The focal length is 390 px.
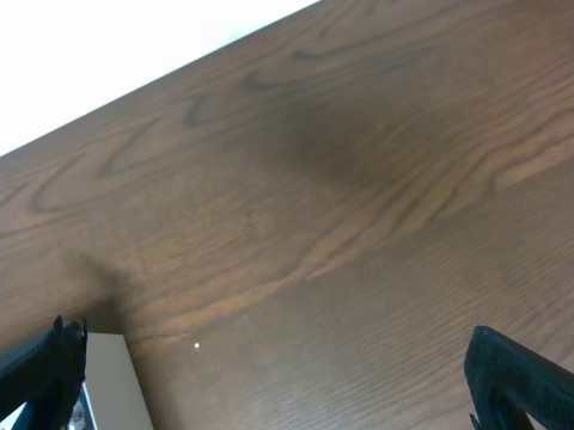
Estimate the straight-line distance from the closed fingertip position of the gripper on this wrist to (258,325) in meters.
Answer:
0.33

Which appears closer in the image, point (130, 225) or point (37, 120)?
point (130, 225)

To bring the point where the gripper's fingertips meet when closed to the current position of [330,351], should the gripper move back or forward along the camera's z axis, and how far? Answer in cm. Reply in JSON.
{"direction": "forward", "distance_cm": 29.7}

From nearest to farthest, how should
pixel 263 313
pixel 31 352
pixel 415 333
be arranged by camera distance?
pixel 31 352, pixel 415 333, pixel 263 313

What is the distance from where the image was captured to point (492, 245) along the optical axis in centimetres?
40.0

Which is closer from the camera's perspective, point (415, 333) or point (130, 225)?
point (415, 333)

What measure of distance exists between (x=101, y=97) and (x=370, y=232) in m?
0.41

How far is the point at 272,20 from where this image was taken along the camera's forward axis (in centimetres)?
54.5

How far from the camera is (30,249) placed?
48.6cm

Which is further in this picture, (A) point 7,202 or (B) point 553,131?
(A) point 7,202

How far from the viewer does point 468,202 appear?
0.42m

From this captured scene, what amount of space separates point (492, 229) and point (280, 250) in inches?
8.74

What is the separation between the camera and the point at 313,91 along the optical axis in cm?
49.6

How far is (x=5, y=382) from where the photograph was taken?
7.0 cm

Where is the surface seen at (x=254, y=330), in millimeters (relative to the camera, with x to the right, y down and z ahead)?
(-35, 122, 410)

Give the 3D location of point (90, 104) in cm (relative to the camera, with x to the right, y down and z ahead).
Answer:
(-28.1, -15.8, 54.1)

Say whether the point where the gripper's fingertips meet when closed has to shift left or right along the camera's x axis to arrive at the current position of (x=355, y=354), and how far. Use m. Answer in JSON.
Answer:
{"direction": "right", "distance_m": 0.071}

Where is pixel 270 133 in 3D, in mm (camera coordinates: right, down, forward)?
(-20, -102, 485)

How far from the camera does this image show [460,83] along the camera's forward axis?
1.532 feet

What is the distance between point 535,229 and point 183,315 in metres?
0.38

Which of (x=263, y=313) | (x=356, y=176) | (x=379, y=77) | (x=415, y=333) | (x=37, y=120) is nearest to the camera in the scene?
(x=415, y=333)

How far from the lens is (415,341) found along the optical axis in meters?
0.38

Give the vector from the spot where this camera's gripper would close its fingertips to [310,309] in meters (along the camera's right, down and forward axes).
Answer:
(0.028, 0.065, 0.313)

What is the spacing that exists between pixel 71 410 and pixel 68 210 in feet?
1.54

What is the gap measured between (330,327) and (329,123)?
0.24 meters

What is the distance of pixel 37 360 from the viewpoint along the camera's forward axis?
0.258 ft

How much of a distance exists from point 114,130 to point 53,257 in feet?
0.61
